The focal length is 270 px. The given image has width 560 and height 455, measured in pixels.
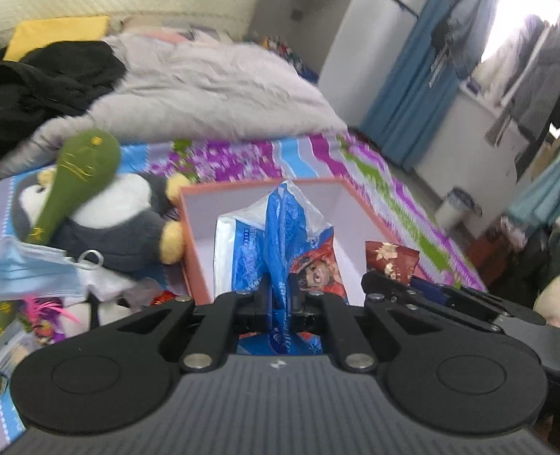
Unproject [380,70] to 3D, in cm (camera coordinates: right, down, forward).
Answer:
(83.0, -128.5, 188.5)

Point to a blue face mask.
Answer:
[27,268]

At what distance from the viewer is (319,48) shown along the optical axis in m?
1.637

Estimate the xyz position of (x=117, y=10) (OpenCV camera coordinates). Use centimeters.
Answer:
(-97.5, -127.7, 101.3)

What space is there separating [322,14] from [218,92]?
55.95 inches

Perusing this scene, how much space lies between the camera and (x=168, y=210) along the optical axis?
0.398 m

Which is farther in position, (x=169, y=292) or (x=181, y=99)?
(x=181, y=99)

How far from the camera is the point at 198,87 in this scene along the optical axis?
0.715 meters

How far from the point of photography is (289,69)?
1.167 m

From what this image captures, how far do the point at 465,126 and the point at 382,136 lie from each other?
77.5cm

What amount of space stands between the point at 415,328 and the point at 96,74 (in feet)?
2.944

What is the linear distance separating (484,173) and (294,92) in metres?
1.711

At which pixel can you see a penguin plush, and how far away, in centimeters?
[111, 220], 31.1 centimeters

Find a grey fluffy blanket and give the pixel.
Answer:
[214, 88]

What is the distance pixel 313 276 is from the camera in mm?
190

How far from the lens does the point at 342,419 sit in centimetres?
4.2

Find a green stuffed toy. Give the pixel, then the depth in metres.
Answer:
[78, 176], 0.291 metres

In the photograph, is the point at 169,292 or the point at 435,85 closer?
the point at 169,292

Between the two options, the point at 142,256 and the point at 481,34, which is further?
the point at 481,34

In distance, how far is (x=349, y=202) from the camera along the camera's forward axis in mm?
506

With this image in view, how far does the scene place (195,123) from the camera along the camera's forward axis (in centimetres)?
56.8

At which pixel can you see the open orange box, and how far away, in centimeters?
[187,239], 33.1 centimeters
